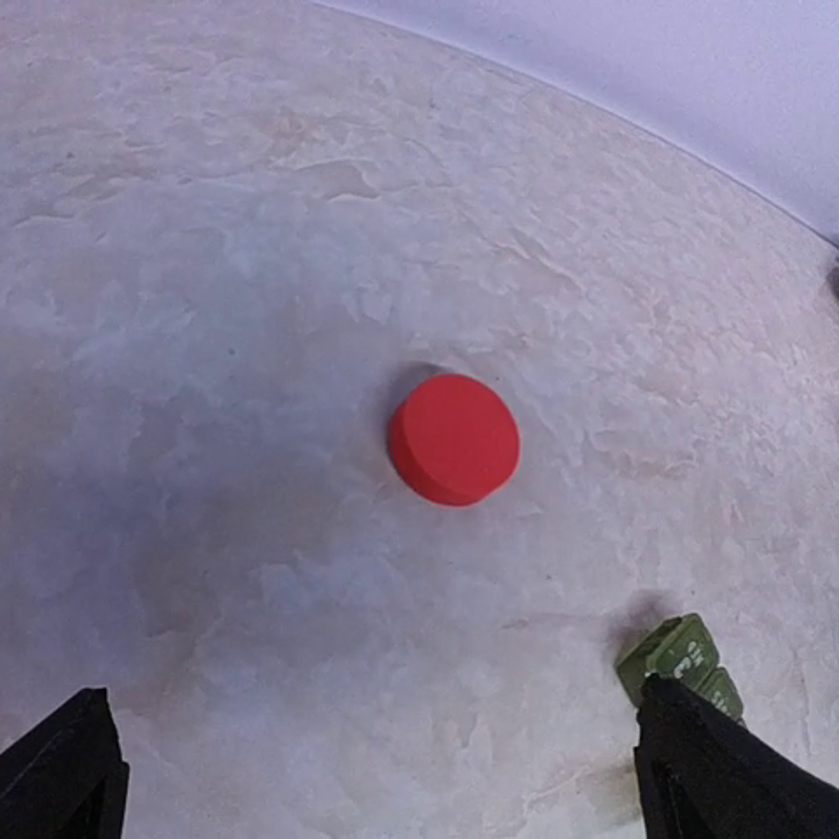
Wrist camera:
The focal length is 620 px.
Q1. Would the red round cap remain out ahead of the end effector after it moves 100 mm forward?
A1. yes

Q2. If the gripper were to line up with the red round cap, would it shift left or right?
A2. right

